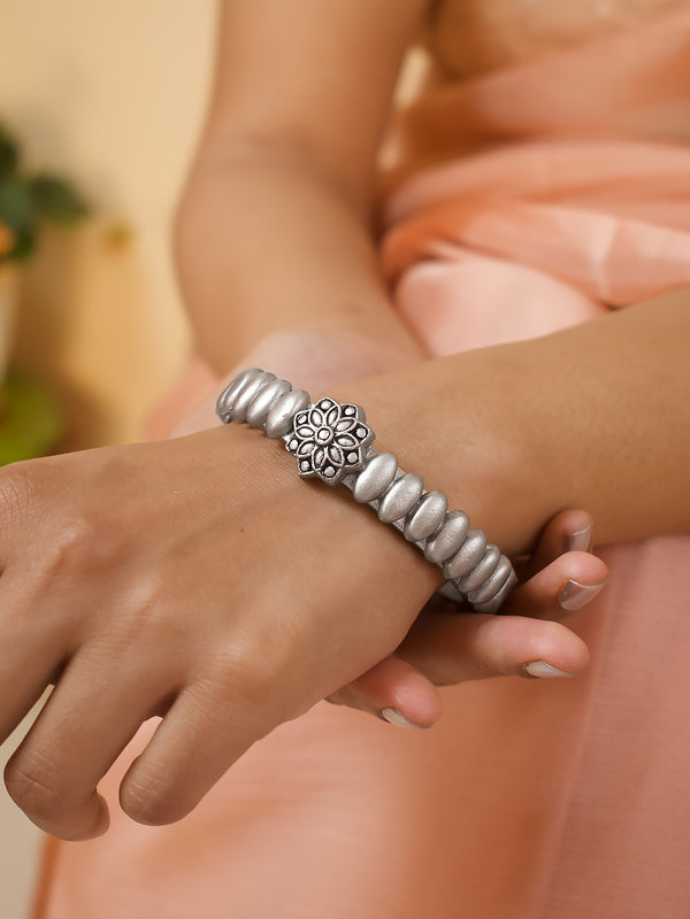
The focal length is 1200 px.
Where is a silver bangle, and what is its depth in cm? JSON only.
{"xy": [373, 480], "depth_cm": 21.5}
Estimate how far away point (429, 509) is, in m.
0.215
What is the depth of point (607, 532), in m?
0.247
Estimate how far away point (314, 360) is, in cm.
26.6
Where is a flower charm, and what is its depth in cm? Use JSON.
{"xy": [329, 440], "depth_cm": 21.5}
